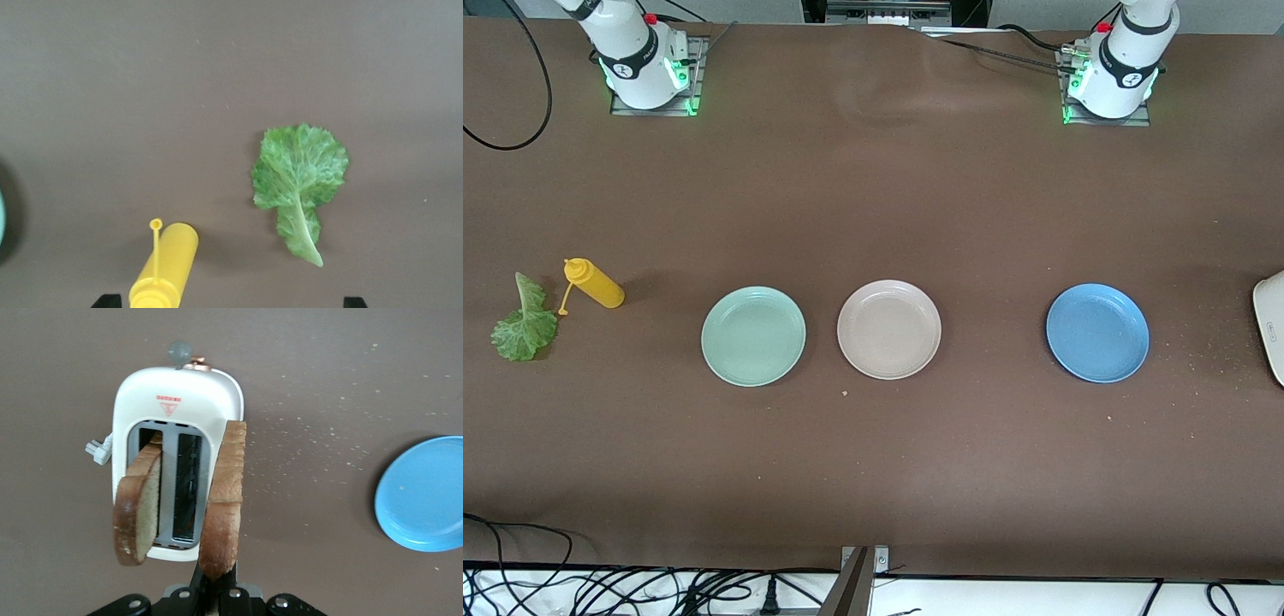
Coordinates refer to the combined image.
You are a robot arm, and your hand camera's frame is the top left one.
Relative to the camera, the leaf near (298, 178) sits at a depth of 45.1 centimeters.
Aligning the TCP with the leaf near (298, 178) requires a shift to the right.
To point right at the leaf near (298, 178), the image-frame shift for the gripper is up.
